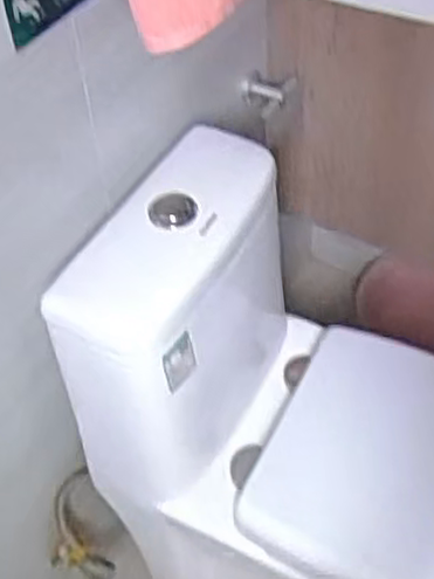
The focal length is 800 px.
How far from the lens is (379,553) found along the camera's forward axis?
96.8 cm

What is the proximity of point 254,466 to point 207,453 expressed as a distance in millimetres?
106

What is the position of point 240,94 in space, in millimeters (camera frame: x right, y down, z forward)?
(36, -298, 1202)

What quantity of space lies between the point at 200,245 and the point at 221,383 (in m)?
0.306

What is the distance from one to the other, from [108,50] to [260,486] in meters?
0.550

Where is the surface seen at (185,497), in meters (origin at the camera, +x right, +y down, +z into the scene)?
(-0.040, 0.264, 1.092)

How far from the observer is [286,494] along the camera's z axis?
3.333ft

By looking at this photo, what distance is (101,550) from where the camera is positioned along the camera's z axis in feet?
4.211

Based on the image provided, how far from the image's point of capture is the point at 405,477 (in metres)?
1.022

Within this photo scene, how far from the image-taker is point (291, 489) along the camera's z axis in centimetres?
102.0

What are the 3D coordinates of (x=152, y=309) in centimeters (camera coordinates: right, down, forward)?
(-7.1, 2.0, 90.7)

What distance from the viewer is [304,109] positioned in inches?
47.76

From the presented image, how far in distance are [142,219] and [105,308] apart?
4.18 inches

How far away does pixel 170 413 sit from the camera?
112.2 cm

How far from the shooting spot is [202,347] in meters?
1.151

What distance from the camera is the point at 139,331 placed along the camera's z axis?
910 millimetres
